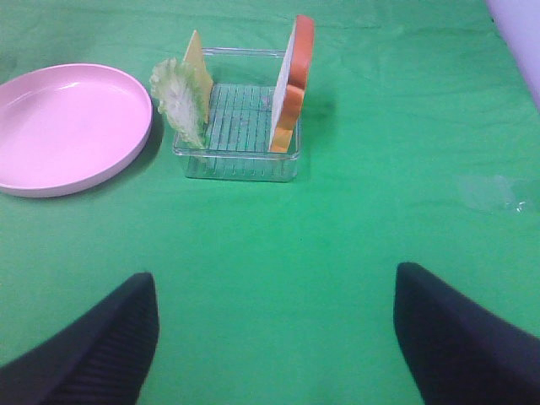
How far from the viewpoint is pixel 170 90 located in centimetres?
43.3

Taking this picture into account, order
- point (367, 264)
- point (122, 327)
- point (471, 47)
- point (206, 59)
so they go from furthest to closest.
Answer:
1. point (471, 47)
2. point (206, 59)
3. point (367, 264)
4. point (122, 327)

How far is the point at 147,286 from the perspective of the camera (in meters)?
0.109

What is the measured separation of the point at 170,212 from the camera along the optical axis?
435 mm

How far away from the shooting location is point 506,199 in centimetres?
45.9

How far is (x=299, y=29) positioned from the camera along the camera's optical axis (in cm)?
41.1

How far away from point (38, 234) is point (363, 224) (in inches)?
12.68

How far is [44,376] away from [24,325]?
1.134 feet

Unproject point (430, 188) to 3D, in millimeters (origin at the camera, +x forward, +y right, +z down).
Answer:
(466, 178, 2)

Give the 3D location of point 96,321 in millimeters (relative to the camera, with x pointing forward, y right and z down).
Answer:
(89, -36, 28)

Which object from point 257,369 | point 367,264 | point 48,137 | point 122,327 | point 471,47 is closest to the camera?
point 122,327

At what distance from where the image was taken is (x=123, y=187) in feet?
1.493

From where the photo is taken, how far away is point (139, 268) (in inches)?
15.49

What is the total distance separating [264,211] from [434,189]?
18.9cm

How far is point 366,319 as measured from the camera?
0.367 metres

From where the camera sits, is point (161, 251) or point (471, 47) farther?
point (471, 47)

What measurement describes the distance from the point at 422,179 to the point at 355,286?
16.2cm

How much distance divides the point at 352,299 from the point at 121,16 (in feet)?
1.878

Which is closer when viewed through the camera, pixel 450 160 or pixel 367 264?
pixel 367 264

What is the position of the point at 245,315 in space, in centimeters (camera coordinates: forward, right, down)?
(36.6, -2.1, 11.2)

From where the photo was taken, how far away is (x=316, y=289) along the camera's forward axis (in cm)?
38.4

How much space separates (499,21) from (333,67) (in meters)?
0.311

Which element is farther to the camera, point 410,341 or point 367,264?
point 367,264
